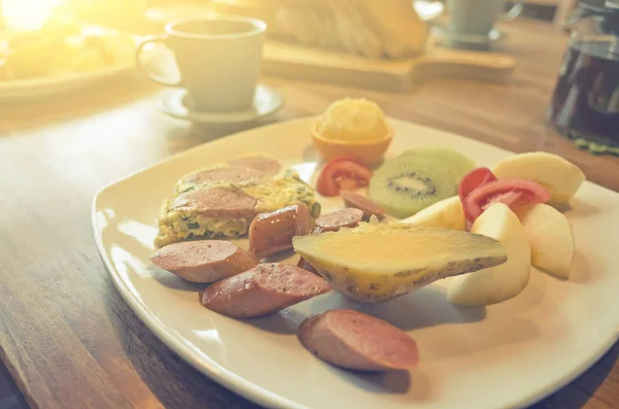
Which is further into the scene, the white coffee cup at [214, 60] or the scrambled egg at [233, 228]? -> The white coffee cup
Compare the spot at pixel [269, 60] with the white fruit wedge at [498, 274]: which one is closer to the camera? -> The white fruit wedge at [498, 274]
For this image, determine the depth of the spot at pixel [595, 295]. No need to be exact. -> 43 centimeters
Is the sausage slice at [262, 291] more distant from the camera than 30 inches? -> No
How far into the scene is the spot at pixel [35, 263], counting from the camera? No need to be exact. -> 48 centimeters
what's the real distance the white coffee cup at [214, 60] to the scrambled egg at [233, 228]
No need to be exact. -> 22 centimeters
